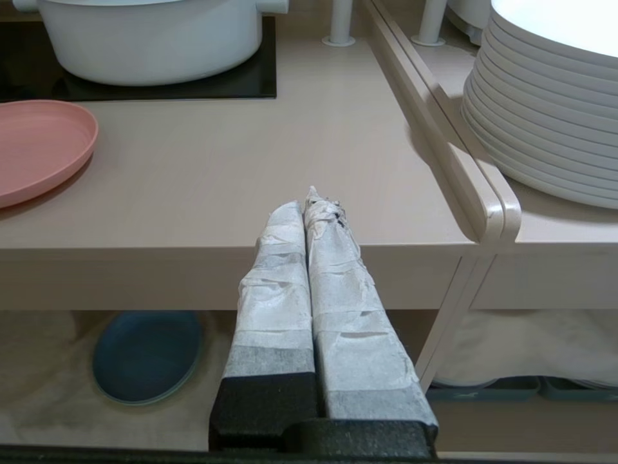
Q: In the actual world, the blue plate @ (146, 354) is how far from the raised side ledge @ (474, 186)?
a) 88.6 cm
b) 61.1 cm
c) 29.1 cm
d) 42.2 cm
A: b
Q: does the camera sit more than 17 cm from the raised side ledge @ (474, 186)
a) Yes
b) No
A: a
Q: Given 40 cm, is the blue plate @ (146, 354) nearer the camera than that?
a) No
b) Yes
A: a
